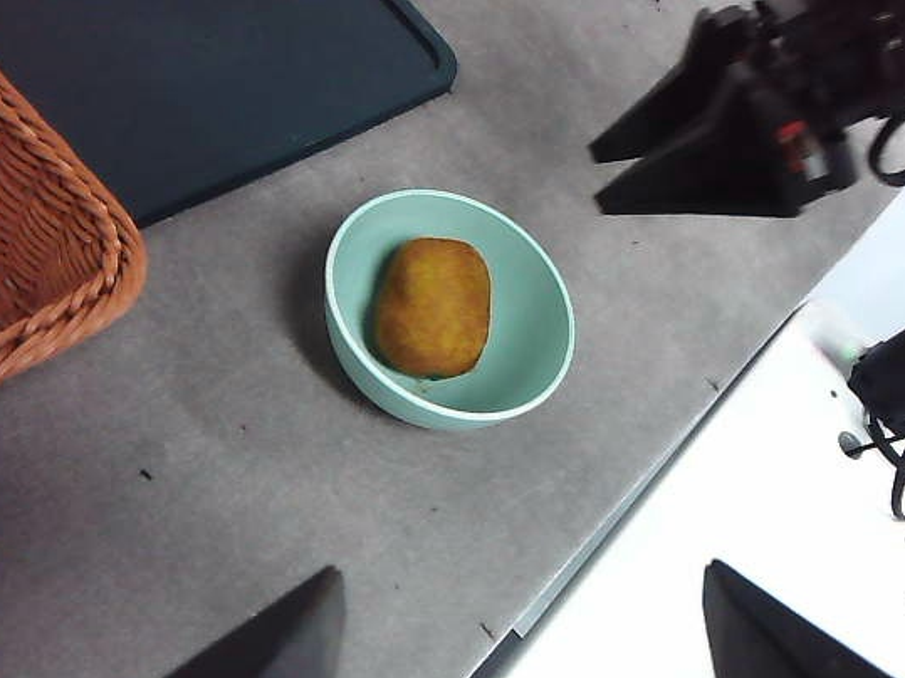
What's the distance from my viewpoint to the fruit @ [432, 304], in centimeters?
It's roughly 35.2 cm from the lens.
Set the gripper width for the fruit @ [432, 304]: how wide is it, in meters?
Best guess: 0.055 m.
